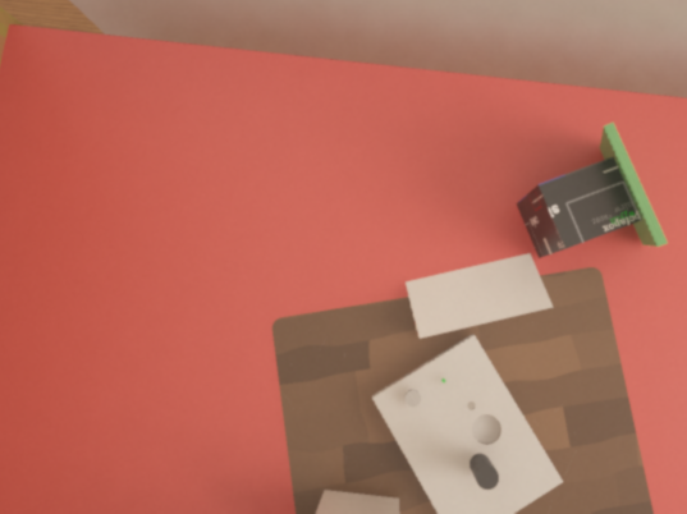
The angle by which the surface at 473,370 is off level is 0 deg.
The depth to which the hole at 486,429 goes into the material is 9 millimeters.
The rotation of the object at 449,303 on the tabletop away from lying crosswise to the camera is 12 deg.
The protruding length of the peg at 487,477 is 51 millimeters.
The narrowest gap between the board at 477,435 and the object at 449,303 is 11 millimeters.
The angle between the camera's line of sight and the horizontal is 83 deg.
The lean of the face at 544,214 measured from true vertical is 1 deg.
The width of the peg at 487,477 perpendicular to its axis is 22 millimeters.
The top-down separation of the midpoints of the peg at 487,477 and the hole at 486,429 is 36 millimeters.
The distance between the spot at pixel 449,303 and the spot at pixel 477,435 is 141 millimeters.
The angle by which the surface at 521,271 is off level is 32 deg.
